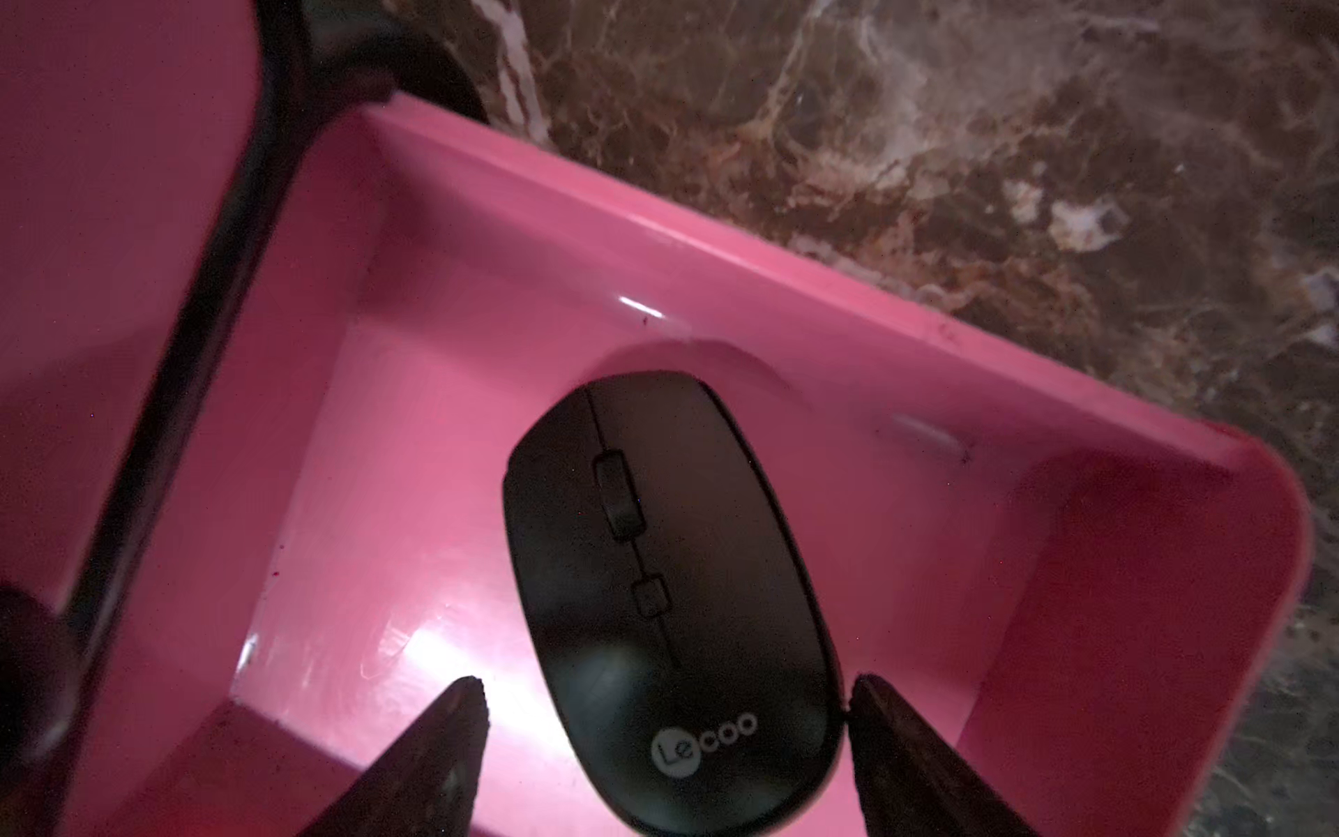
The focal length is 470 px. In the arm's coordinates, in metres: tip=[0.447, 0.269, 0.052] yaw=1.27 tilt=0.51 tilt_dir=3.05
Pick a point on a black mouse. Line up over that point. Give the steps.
Black mouse: pixel (651, 552)
Spot straight below the gripper: (666, 698)
Error right in the picture ≈ -0.003 m
Error up in the picture ≈ 0.027 m
Picture right, in the arm's axes = (cos(yaw), sin(yaw)) = (cos(1.27), sin(1.27)) = (0.296, 0.955)
Picture up, in the arm's axes = (-sin(yaw), cos(yaw)) = (-0.955, 0.296)
Move = error right × picture right + error up × picture up = -0.003 × (0.296, 0.955) + 0.027 × (-0.955, 0.296) = (-0.027, 0.005) m
Target = tip + move = (0.447, 0.269) + (-0.027, 0.005) = (0.420, 0.274) m
Distance to move = √((-0.027)² + 0.005²) = 0.027 m
Lined up before moving (within 0.02 m)? 0.027 ≥ 0.02, so no
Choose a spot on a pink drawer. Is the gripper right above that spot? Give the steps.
Pink drawer: pixel (797, 291)
Spot straight below the gripper: (666, 698)
Error right in the picture ≈ 0.024 m
Error up in the picture ≈ 0.074 m
Picture right, in the arm's axes = (cos(yaw), sin(yaw)) = (cos(1.27), sin(1.27)) = (0.296, 0.955)
Picture up, in the arm's axes = (-sin(yaw), cos(yaw)) = (-0.955, 0.296)
Move = error right × picture right + error up × picture up = 0.024 × (0.296, 0.955) + 0.074 × (-0.955, 0.296) = (-0.064, 0.045) m
Target = tip + move = (0.447, 0.269) + (-0.064, 0.045) = (0.383, 0.314) m
Distance to move = √((-0.064)² + 0.045²) = 0.078 m
Lined up (within 0.02 m)? 0.078 ≥ 0.02, so no
